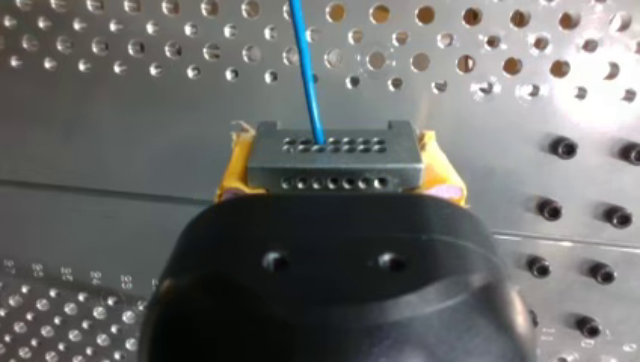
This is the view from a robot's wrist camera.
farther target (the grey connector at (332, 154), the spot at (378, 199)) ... grey connector at (332, 154)
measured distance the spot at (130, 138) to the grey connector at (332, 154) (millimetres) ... 167
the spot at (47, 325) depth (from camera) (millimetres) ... 294
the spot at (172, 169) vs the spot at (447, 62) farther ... spot at (172, 169)
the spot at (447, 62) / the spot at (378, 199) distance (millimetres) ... 145
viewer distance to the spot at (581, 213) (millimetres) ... 215
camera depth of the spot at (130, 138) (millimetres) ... 243
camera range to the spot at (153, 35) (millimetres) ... 224
